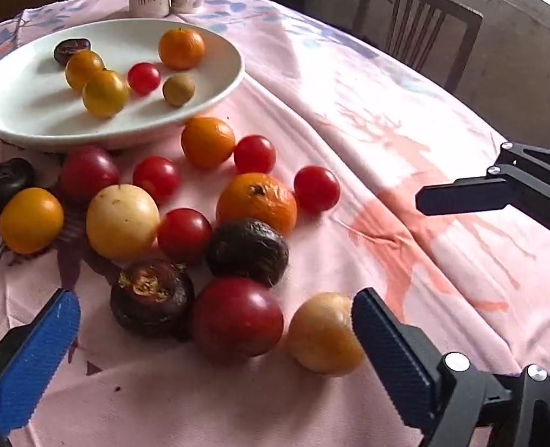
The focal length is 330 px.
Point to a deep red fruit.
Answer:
(237, 324)

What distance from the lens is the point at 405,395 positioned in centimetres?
7.7

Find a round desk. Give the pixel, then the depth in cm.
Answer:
(383,146), 28.6 cm

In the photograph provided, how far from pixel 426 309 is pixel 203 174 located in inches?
6.72

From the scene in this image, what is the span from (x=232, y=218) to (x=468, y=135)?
1.016ft

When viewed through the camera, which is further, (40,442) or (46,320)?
(40,442)

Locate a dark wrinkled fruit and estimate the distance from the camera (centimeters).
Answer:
[152, 298], 14.0 centimeters

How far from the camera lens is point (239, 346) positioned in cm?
12.8

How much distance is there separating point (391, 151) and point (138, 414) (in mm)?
274

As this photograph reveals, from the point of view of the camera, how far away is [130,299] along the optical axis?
0.138m

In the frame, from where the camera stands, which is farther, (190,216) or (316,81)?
(316,81)

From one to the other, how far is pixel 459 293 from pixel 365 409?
10.2cm

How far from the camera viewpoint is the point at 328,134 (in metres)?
0.276

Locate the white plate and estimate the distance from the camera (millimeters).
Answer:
(14,111), 215 millimeters

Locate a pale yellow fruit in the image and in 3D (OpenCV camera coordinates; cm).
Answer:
[324,333], at (2.2, 4.6, 13.5)

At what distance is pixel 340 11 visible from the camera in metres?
1.388

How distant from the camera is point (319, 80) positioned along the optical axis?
13.48 inches

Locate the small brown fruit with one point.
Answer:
(178, 90)

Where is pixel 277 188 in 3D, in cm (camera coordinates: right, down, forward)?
(0.2, -1.9, 18.0)

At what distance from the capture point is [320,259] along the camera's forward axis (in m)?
0.197

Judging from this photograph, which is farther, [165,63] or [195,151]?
[165,63]

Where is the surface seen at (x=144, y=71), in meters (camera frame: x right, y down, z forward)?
(-0.109, -0.131, 0.249)

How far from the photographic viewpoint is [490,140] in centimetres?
33.3
